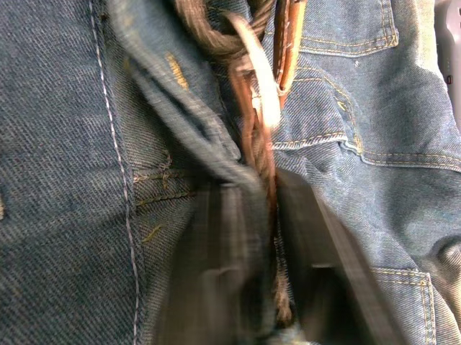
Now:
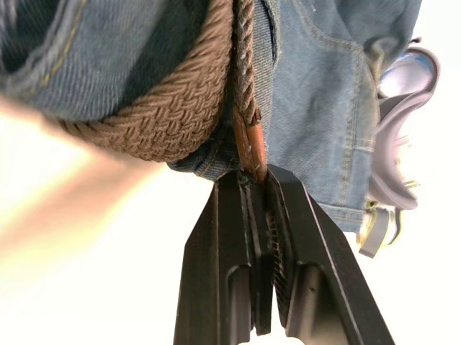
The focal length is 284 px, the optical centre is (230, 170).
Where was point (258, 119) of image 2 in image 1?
moved
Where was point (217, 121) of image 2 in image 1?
moved
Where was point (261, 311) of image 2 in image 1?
on the gripper
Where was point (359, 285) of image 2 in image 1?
on the gripper
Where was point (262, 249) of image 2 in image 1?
on the gripper
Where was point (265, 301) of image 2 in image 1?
on the gripper
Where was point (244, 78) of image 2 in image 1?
moved
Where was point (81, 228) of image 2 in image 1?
out of view
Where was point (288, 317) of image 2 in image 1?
on the gripper
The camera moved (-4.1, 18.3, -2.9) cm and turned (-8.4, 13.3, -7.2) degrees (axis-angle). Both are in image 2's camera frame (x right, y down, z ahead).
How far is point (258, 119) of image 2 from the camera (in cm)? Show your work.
In image 1: it moved, so can't triangulate
Depth ≈ 8.0 cm
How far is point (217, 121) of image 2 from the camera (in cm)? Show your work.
In image 1: it moved, so can't triangulate
Depth ≈ 9.1 cm
